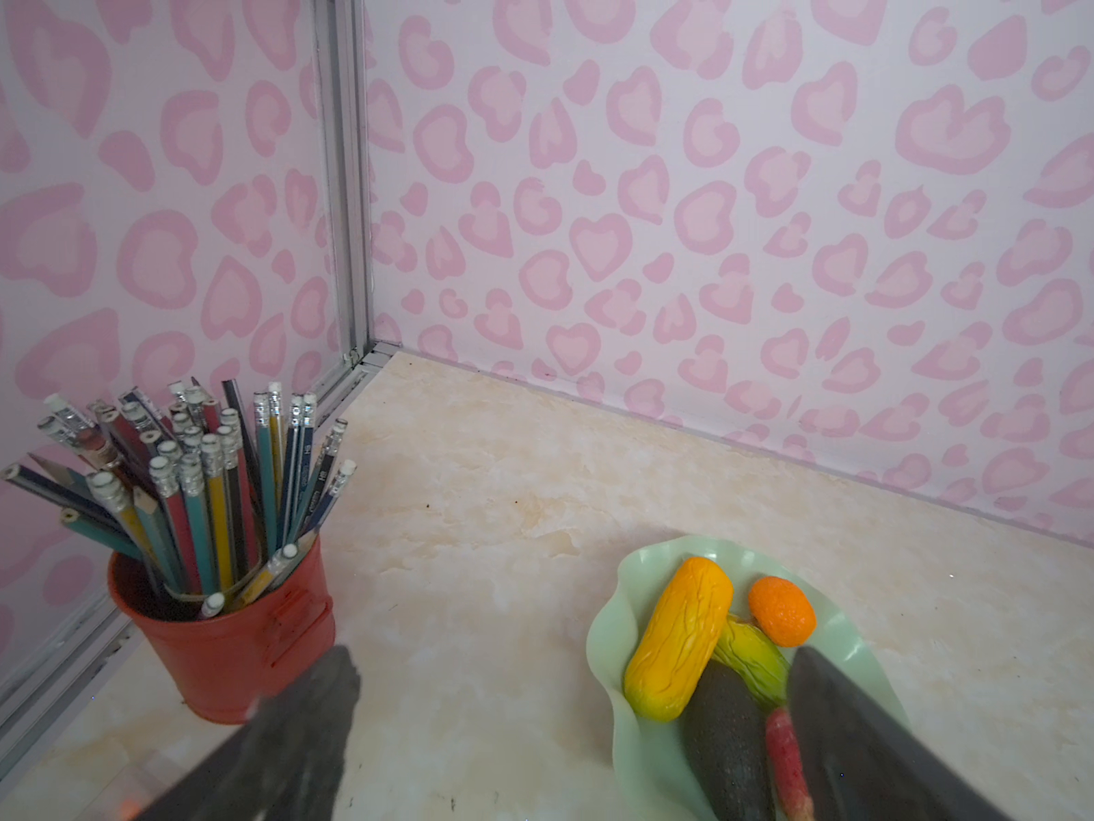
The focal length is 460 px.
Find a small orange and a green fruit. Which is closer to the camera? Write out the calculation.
Small orange: at (777, 603), depth ≈ 35.4 cm
Green fruit: at (723, 728), depth ≈ 30.0 cm
Comparison: 30.0 < 35.4
Closer: green fruit
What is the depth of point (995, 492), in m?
0.64
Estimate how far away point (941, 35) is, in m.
0.41
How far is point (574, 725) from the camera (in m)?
0.33
